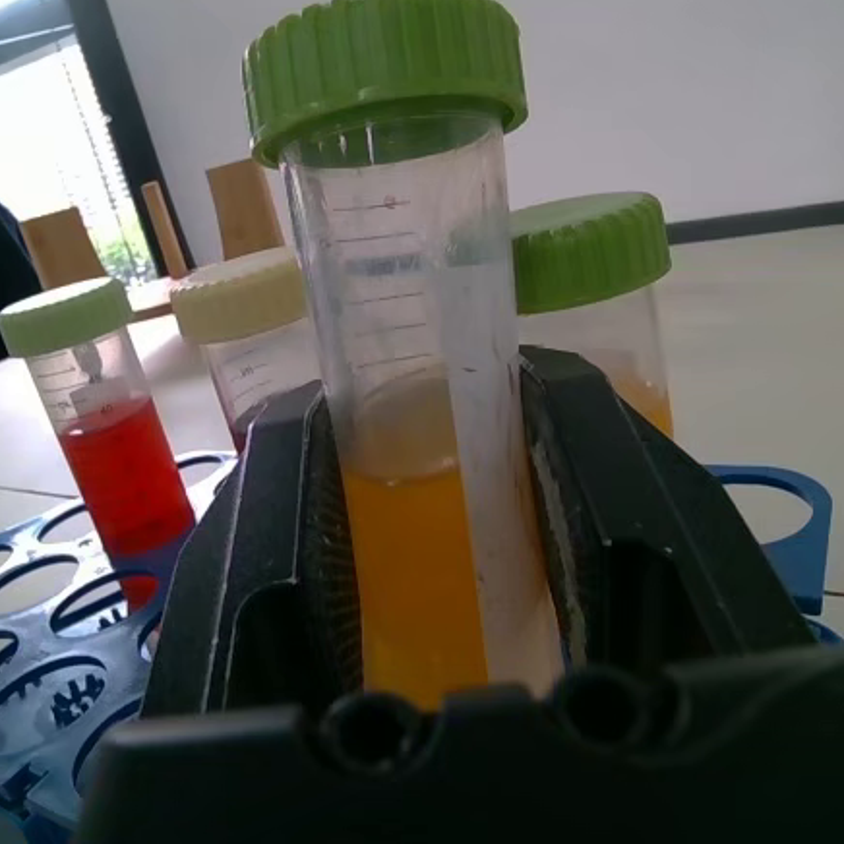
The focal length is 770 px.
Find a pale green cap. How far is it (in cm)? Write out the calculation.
Pixel: (68, 316)
Edges: (2, 338), (127, 296)
Apparent span = √((127 − 2)² + (338 − 296)²) = 132 px
True span ≈ 3.4 cm
Distance from the camera = focal length × true span / apparent span = 770 × 3.4 / 132 = 19.8 cm
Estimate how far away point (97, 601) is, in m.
0.204
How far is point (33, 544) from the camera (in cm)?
24.3
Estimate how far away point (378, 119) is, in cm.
7.8
